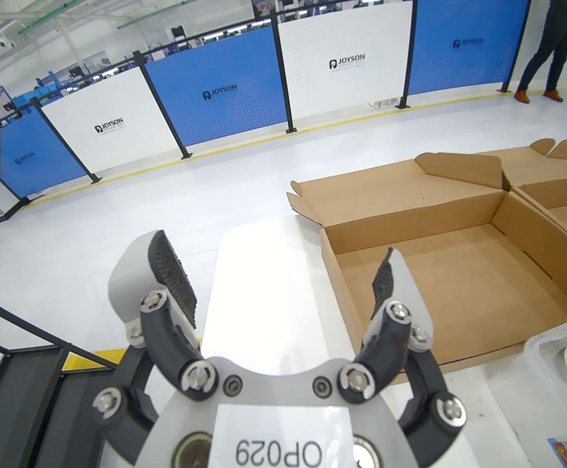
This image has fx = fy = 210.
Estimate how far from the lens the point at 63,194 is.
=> It's roughly 282.0cm from the lens.
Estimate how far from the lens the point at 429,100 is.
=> It's roughly 270.3cm from the lens.
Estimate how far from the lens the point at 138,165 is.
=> It's roughly 298.4cm from the lens.
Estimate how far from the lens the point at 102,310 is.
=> It's roughly 131.2cm from the lens.
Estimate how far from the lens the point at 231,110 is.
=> It's roughly 270.2cm from the lens.
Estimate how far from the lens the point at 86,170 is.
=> It's roughly 294.1cm from the lens.
